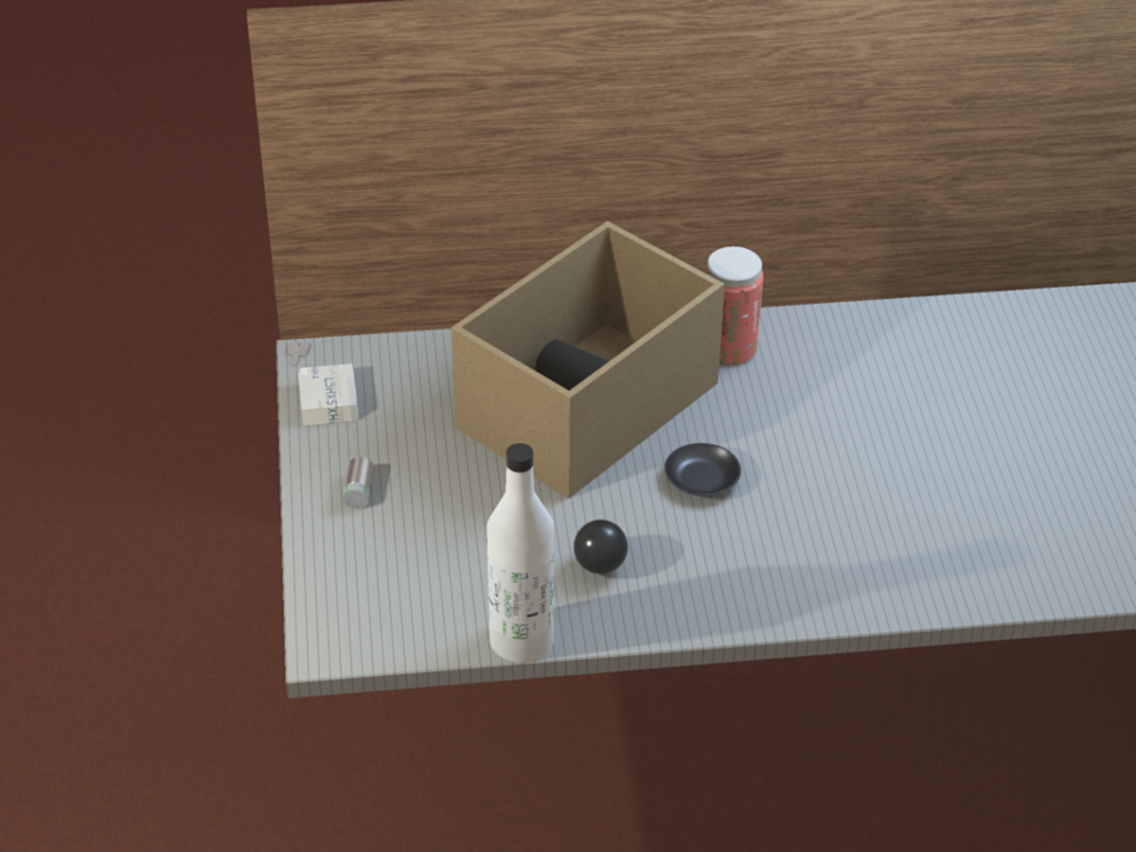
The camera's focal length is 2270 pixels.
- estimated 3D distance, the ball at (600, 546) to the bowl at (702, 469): 0.24 m
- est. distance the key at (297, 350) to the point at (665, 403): 0.51 m
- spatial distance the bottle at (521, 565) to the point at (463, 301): 1.04 m
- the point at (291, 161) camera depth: 3.33 m
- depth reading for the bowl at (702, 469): 2.91 m
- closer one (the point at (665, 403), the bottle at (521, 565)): The bottle at (521, 565)
